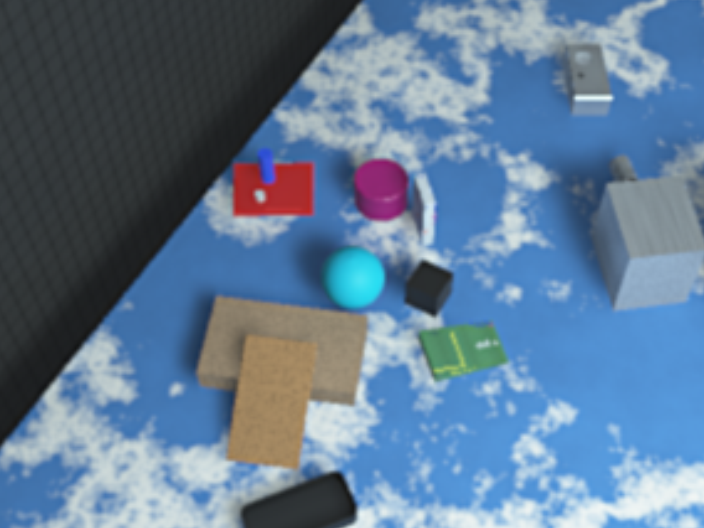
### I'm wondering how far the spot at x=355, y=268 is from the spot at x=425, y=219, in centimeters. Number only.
9.1

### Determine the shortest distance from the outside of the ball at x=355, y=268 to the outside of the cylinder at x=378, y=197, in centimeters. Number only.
5.8

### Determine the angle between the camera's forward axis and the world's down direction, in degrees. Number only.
35

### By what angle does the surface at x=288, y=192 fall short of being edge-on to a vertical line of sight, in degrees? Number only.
90

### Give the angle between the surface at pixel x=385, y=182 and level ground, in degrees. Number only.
1

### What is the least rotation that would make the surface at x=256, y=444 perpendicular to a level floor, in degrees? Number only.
70

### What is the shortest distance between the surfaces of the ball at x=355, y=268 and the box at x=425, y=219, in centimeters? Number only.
5.7

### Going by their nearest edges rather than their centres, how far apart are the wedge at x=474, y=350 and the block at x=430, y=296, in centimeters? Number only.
1.6

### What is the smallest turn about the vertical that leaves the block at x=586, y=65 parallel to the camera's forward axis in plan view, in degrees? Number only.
0

